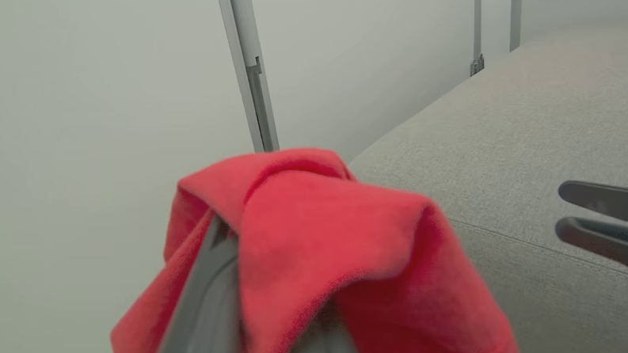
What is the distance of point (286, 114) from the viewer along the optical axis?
2.740ft

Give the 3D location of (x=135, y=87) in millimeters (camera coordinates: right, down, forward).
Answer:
(-272, -136, 560)

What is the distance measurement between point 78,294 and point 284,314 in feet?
2.04

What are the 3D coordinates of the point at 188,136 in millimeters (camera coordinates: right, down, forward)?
(-216, -69, 649)

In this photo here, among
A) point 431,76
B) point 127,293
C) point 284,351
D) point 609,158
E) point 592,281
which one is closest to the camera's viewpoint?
point 284,351

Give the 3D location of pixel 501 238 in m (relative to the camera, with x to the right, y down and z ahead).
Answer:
(0.197, 0.066, 0.440)

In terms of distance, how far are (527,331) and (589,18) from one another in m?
1.22

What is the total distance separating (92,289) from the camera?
0.57 meters

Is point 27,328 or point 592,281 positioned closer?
point 592,281

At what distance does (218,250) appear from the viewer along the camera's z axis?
3.07 inches

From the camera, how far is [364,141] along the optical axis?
3.560ft

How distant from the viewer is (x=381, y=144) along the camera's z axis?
0.67 m

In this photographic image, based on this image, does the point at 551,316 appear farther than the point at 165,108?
No

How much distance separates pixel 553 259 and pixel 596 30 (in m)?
0.79

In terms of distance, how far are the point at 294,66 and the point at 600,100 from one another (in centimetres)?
52.3

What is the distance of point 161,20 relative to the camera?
1.877ft

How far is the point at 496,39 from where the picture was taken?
5.020ft

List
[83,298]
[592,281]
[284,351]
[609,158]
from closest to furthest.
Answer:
[284,351] < [592,281] < [609,158] < [83,298]

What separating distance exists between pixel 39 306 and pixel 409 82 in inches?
42.31

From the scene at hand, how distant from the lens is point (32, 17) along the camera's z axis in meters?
0.44

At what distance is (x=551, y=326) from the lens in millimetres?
413

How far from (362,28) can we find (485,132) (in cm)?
50.5
